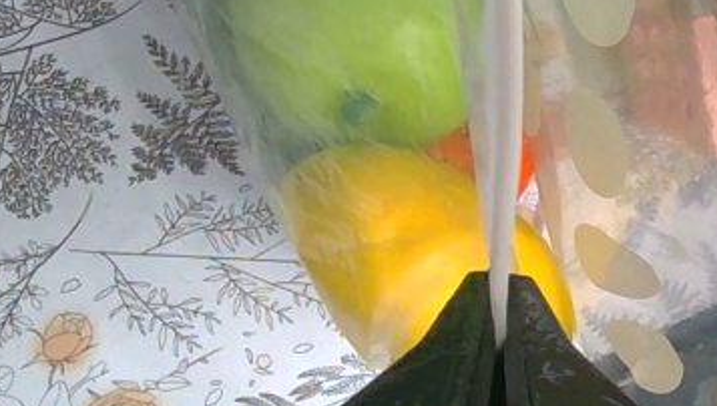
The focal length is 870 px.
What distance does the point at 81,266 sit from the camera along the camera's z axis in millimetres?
340

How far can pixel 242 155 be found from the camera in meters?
0.34

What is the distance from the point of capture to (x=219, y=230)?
350 mm

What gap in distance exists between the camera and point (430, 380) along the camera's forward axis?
0.313ft

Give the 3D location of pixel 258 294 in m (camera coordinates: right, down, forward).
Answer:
(-0.038, 0.036, 0.359)

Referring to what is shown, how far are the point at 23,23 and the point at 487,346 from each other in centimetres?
26.0

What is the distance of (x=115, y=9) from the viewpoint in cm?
32.4

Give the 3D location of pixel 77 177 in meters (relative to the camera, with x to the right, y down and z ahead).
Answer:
(-0.099, -0.009, 0.333)

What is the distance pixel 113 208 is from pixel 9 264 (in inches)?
1.56

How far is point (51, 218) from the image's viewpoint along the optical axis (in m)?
0.33

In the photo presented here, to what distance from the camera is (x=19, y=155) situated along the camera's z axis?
327 mm

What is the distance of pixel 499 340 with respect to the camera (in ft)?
0.37

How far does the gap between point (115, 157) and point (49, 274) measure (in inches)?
1.90

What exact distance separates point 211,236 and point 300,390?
0.250ft

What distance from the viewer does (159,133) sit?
13.26 inches

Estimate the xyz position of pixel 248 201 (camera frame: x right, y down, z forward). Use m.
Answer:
(-0.041, -0.001, 0.350)
